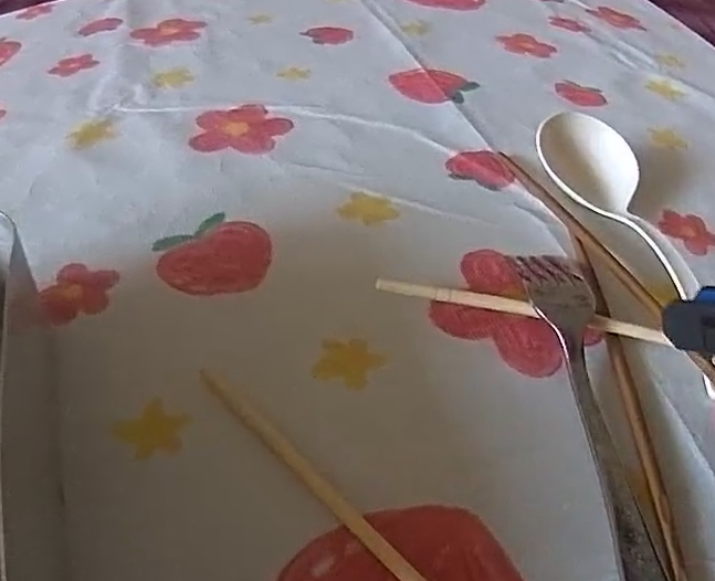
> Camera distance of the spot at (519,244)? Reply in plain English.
Measured from the camera, the spot at (519,244) is 29.9 cm away.
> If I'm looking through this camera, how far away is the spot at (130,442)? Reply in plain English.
The camera is separated from the spot at (130,442) by 21.5 cm.
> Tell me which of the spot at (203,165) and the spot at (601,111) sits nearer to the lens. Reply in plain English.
Comparing how far the spot at (203,165) and the spot at (601,111) are from the camera, the nearer is the spot at (203,165).
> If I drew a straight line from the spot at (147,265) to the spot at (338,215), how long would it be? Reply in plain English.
Measured point to point, the spot at (147,265) and the spot at (338,215) are 8.7 cm apart.
